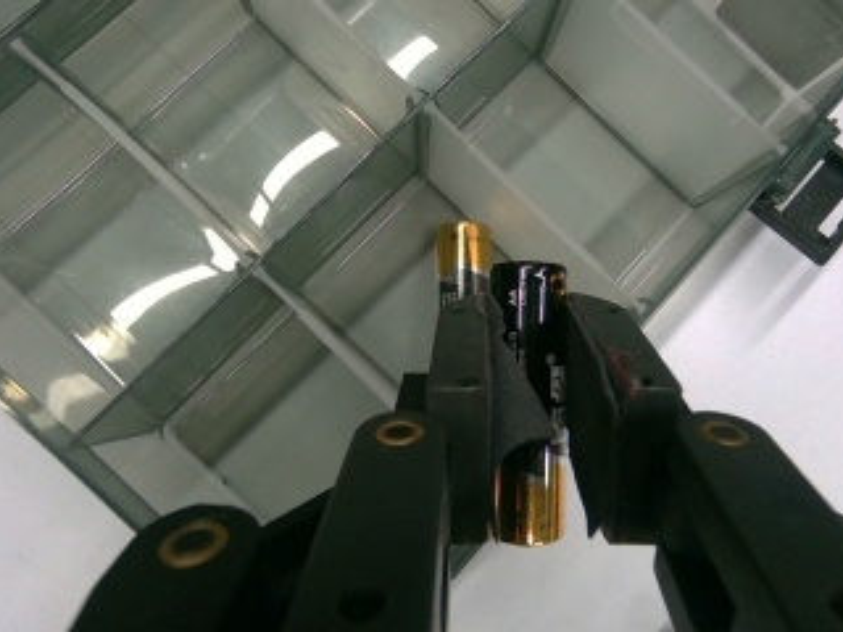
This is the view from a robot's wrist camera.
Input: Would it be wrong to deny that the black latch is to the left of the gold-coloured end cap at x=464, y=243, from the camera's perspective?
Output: no
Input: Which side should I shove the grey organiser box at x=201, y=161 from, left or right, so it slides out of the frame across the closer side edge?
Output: right
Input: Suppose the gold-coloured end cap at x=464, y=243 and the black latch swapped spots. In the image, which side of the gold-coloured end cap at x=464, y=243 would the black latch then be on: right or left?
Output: left
